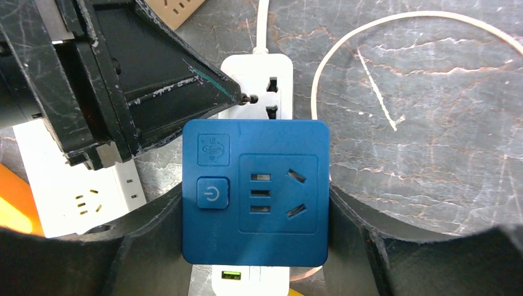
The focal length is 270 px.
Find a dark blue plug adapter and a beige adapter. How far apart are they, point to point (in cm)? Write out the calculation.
Dark blue plug adapter: pixel (255, 186), depth ≈ 10.8 cm
Beige adapter: pixel (177, 15), depth ≈ 20.4 cm
Offset across the image ≈ 13.3 cm
Depth offset = 20.4 − 10.8 = 9.6 cm
Straight-line distance = √(offset across the image² + depth offset²) = √(13.3² + 9.6²) = 16.4 cm
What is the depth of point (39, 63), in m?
0.083
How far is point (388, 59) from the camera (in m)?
0.196
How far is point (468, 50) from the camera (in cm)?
18.7
